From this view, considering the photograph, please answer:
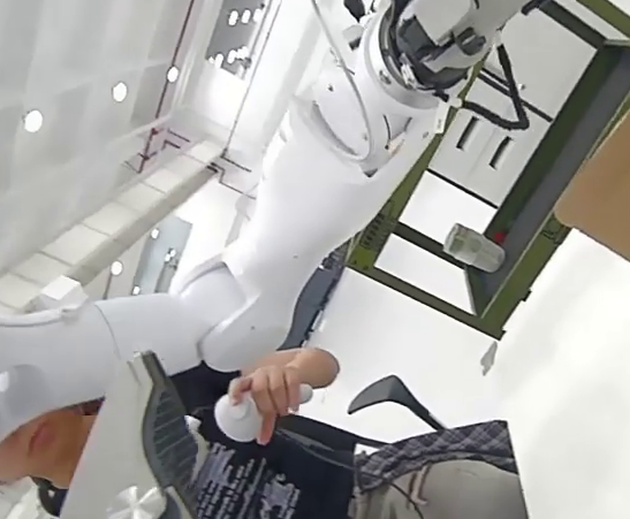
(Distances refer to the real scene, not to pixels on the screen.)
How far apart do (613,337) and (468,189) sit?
1.55 metres

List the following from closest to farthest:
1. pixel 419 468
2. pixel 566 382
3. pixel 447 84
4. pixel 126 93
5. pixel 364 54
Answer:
1. pixel 447 84
2. pixel 364 54
3. pixel 566 382
4. pixel 419 468
5. pixel 126 93

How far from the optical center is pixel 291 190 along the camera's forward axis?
52.0cm

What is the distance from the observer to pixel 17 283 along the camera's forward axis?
539.7 cm

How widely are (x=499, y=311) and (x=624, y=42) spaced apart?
63.3 cm

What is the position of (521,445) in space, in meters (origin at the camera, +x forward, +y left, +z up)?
(0.510, -0.197, -0.191)

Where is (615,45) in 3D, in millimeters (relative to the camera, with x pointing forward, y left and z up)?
(1108, -623, 466)

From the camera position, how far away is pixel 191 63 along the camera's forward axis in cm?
660.2

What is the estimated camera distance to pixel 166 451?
10.4 centimetres

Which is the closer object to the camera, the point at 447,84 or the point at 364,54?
the point at 447,84

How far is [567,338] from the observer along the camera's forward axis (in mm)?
511

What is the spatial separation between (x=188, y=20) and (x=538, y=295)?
21.870ft

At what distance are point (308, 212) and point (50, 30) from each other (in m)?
5.39

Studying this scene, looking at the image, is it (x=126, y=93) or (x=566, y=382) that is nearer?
(x=566, y=382)

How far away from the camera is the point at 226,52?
258.80 inches

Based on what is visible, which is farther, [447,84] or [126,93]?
[126,93]

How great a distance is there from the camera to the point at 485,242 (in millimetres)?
1291

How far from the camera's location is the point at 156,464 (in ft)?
0.32

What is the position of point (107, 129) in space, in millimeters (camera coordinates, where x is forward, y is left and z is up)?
(6160, 1991, 1212)

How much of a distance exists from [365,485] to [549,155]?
88.1 centimetres

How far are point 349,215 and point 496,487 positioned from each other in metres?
0.49

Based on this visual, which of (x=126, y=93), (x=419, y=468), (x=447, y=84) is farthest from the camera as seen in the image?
(x=126, y=93)

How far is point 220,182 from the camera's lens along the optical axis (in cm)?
607.7
